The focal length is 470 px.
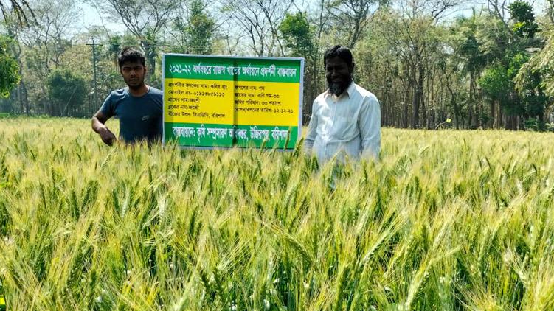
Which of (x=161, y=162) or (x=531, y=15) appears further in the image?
(x=531, y=15)

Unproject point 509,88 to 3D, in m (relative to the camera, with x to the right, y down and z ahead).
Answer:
(16.73, -4.84, 34.78)

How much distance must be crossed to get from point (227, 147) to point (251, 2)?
37.5 metres

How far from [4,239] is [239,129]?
3.10 meters

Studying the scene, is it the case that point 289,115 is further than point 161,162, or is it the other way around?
point 289,115

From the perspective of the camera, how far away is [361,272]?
40.8 inches

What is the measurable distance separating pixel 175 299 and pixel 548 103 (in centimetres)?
4303

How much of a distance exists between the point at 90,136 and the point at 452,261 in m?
5.54

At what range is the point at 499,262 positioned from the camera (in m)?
1.19

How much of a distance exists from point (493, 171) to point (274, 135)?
2.16 meters

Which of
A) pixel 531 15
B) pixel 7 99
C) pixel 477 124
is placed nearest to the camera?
pixel 531 15

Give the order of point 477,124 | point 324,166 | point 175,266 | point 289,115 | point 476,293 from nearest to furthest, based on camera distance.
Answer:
1. point 476,293
2. point 175,266
3. point 324,166
4. point 289,115
5. point 477,124

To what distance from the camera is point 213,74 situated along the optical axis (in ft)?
13.9

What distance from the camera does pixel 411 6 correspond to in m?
32.8

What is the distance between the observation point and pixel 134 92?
4146 mm

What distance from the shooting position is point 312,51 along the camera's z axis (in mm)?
38912

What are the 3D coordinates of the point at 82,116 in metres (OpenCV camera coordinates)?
(-23.81, -4.81, 57.57)

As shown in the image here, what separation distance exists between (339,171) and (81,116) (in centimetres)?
5964

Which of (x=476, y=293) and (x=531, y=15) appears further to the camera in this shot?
(x=531, y=15)

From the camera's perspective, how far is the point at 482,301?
90 centimetres

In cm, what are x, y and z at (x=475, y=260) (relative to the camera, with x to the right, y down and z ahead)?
(47, 25, 113)

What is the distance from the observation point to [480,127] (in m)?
38.8

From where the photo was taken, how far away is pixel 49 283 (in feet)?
3.06
